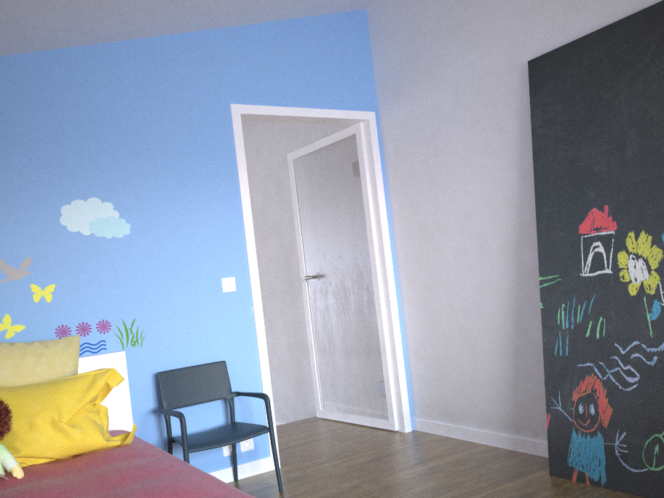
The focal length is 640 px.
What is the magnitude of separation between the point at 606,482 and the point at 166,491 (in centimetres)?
193

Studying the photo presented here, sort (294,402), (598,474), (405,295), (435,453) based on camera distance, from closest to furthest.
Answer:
(598,474) < (435,453) < (405,295) < (294,402)

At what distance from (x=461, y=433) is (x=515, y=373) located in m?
0.62

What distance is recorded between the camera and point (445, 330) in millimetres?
3919

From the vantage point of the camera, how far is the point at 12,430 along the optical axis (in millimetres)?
2373

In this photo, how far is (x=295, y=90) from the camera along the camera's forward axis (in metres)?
4.03

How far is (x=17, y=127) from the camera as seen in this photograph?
10.4 feet

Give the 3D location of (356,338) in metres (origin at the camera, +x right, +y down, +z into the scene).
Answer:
(0.17, 0.63, 4.52)

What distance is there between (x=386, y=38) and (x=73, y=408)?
2.96 meters

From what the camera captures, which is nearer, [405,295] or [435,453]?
[435,453]

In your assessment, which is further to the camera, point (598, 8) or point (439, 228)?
point (439, 228)

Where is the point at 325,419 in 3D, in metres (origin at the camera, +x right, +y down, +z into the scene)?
(-0.05, 1.30, 4.87)

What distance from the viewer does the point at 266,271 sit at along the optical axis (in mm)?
5953

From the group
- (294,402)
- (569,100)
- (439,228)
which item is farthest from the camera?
(294,402)

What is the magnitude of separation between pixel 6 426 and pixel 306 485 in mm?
1576

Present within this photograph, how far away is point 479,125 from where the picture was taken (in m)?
3.58

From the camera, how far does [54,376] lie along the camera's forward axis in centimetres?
281

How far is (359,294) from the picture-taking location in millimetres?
4465

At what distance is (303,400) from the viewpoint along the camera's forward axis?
5.51 metres

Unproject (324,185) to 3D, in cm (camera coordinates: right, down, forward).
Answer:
(-6, -46, 472)

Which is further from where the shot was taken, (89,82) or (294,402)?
(294,402)

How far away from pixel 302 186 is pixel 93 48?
76.1 inches

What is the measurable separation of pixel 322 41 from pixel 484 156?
1357 mm
